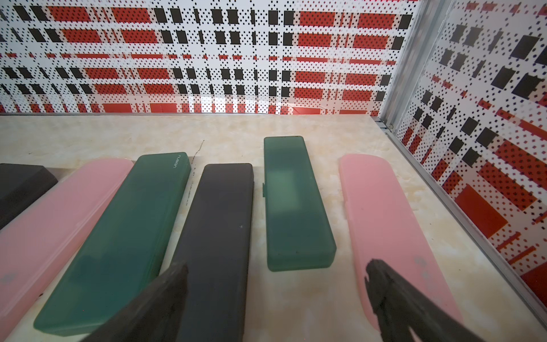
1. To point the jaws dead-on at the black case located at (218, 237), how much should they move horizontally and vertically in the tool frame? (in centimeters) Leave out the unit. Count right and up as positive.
[-6.3, -6.0]
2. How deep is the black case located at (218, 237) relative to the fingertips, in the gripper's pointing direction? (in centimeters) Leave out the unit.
8.6
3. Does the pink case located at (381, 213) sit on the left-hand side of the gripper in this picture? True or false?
false
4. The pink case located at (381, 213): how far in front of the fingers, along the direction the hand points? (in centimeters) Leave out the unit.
14.0
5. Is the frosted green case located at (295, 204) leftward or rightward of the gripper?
right
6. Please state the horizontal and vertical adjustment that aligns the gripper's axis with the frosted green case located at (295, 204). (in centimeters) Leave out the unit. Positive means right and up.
[2.0, -5.0]
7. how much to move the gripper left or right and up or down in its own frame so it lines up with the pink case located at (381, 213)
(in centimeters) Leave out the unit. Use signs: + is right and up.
[13.4, -7.3]
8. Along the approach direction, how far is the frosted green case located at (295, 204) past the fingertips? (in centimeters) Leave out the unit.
12.7
